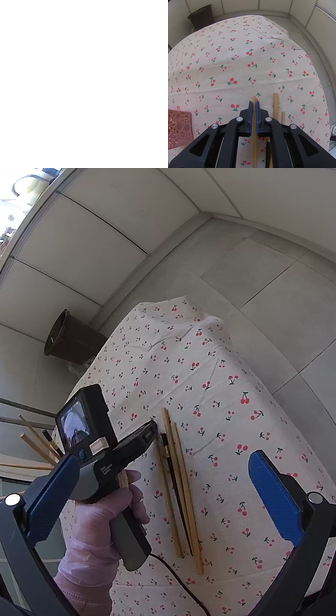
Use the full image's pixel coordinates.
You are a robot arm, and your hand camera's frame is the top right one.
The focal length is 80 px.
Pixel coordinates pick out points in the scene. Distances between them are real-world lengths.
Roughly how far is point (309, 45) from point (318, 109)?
2.371 feet

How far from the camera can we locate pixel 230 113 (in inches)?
4.84

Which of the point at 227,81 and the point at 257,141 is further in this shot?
the point at 227,81

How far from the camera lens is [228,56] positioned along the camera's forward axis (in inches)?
5.99

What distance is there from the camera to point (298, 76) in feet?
0.469

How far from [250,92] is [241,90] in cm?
1.7

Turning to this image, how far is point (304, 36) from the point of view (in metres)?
0.583

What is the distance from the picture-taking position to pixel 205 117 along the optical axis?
4.71 inches

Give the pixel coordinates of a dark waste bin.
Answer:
(201, 17)

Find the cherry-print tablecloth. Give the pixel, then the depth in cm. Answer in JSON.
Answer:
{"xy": [241, 58], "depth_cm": 15.0}

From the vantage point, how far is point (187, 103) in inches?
5.06

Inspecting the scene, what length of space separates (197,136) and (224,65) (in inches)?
6.23

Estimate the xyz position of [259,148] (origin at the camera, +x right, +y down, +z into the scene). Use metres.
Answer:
(0.012, 0.108, 0.100)

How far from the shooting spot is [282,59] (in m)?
0.155

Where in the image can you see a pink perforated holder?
(170,129)

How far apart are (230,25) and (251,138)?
305 mm

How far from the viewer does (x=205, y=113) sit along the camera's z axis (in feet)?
0.402

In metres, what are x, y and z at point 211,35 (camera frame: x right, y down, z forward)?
(-0.125, -0.148, 0.187)

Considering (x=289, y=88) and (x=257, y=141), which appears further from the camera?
(x=289, y=88)

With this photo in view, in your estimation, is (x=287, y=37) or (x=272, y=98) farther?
(x=287, y=37)
